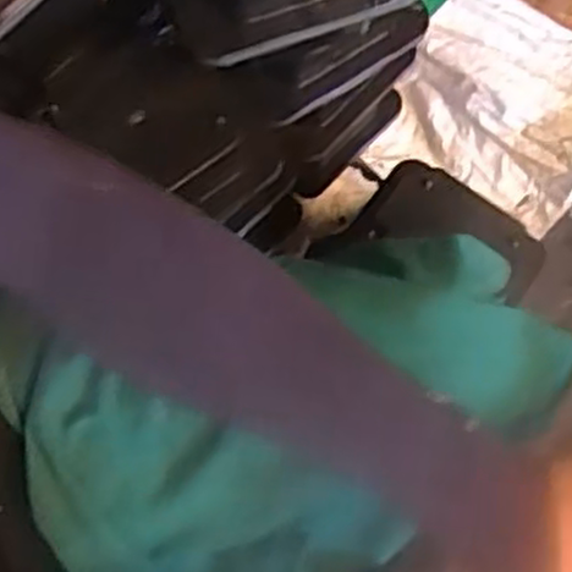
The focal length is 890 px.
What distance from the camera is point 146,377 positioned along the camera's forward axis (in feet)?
1.362

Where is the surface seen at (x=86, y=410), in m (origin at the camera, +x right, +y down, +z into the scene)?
(-0.100, 0.062, 0.452)

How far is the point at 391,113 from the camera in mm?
915

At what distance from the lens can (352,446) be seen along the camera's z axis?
1.376 feet

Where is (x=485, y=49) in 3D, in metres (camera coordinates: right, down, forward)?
(0.198, -0.234, 0.873)

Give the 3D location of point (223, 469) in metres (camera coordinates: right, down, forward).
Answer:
(-0.034, 0.100, 0.491)

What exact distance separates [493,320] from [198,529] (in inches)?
8.03

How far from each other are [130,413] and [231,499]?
0.085 metres

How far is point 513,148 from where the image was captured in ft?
2.877

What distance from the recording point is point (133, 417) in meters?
0.460

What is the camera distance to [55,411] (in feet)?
1.474

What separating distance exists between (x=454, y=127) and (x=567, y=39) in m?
0.139

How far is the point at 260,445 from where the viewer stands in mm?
483

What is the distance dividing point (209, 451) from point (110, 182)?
17.0 cm

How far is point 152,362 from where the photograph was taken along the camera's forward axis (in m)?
0.409

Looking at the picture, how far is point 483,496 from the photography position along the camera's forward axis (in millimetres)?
411
